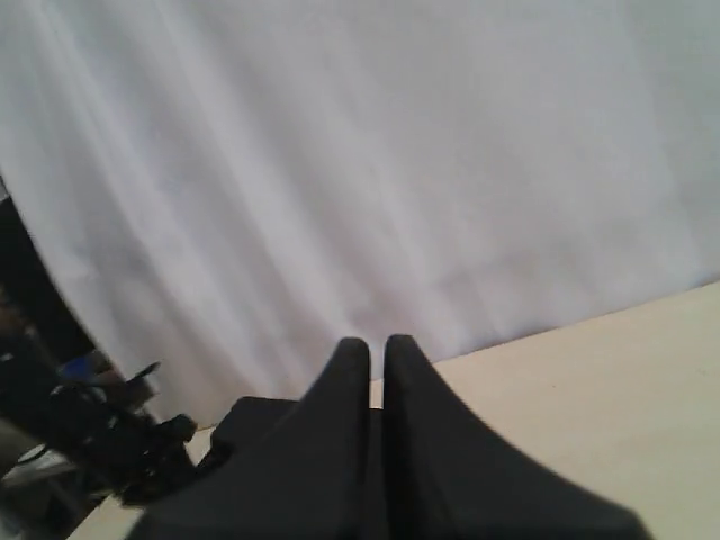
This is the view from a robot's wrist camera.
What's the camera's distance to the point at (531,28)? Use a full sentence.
The estimated depth of the point at (531,28) from the camera is 0.626 meters.
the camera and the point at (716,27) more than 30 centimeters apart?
yes
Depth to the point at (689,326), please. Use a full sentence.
The range from the camera to the point at (689,326) is 0.627 meters.
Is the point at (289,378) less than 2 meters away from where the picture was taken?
yes
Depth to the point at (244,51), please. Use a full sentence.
Along the camera's viewing axis, the point at (244,51) is 0.716 meters out.
